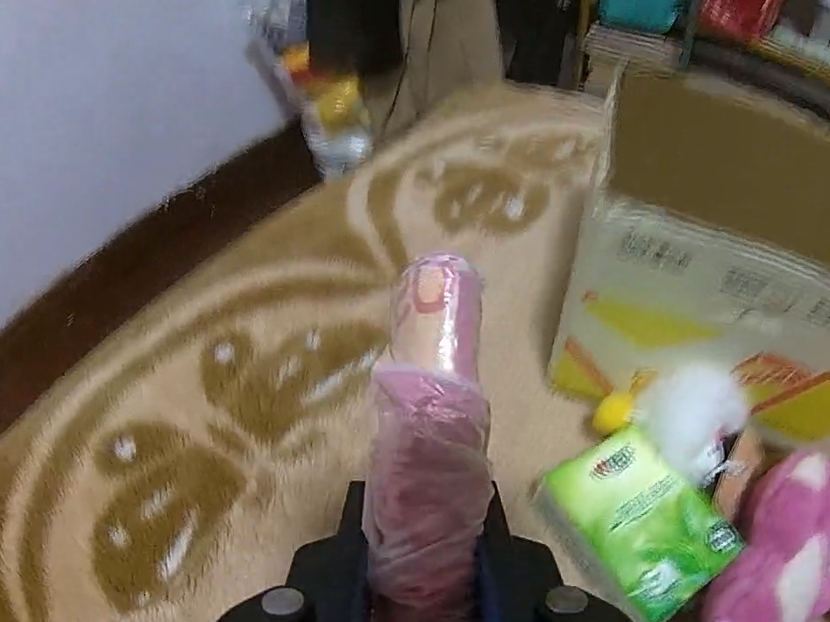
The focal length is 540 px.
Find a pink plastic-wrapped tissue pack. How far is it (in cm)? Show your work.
Location: (431, 454)
Edges: (367, 553), (475, 555)
Size in pixels = √((475 - 367)² + (555 - 553)²) = 108 px
Physical size ≈ 1.9 cm
Distance = focal length · physical size / size in pixels = 540 · 1.9 / 108 = 9.5 cm
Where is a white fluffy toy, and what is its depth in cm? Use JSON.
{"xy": [694, 410], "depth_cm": 19.7}
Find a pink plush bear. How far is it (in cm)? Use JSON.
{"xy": [782, 550], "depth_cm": 16.1}
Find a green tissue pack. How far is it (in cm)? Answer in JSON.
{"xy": [642, 533], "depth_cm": 18.2}
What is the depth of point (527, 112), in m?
0.494
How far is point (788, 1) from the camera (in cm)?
73.6
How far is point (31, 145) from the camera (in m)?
0.712
